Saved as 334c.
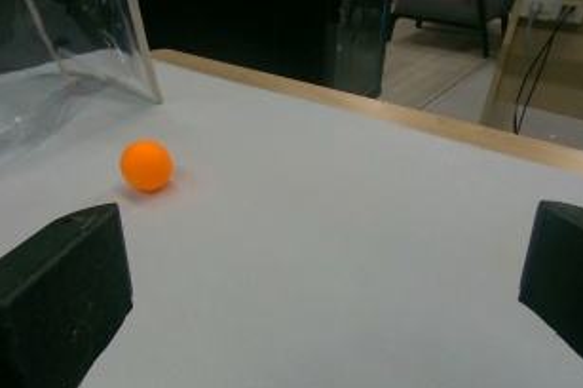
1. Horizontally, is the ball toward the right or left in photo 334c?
left
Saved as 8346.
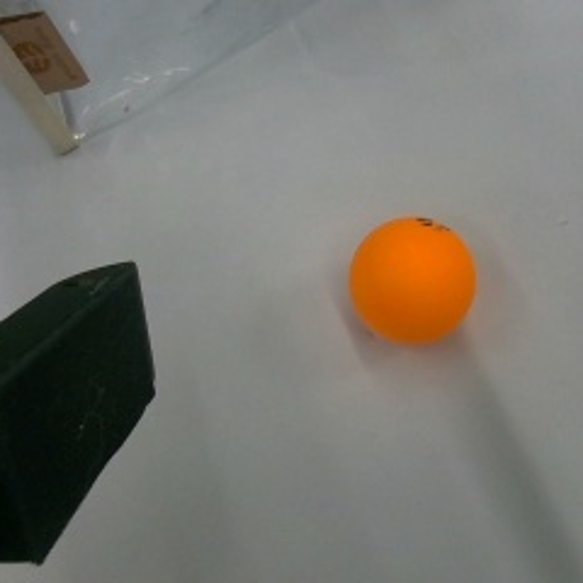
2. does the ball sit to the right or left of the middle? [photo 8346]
right
